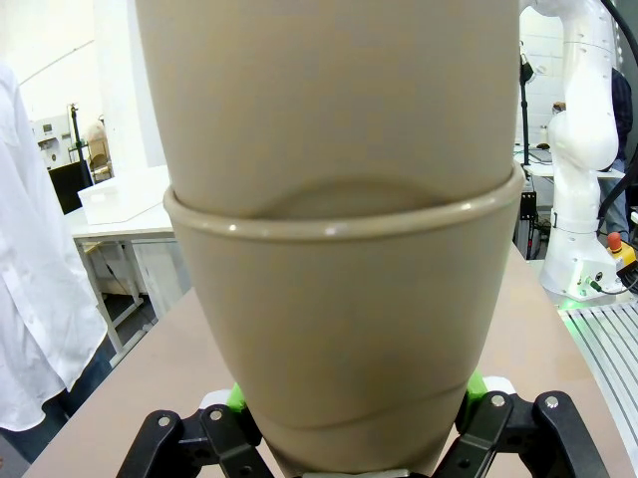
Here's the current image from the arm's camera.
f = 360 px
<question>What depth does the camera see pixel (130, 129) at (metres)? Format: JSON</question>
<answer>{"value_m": 1.761}</answer>
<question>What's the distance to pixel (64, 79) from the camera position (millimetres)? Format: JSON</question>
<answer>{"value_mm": 2352}</answer>
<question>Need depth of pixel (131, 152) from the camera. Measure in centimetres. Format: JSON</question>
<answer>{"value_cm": 180.6}</answer>
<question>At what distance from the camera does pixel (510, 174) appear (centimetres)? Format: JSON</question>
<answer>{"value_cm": 6.3}</answer>
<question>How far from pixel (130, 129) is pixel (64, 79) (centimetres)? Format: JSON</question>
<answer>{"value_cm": 153.3}</answer>
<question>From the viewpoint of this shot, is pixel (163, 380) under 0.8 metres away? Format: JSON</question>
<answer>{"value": true}</answer>
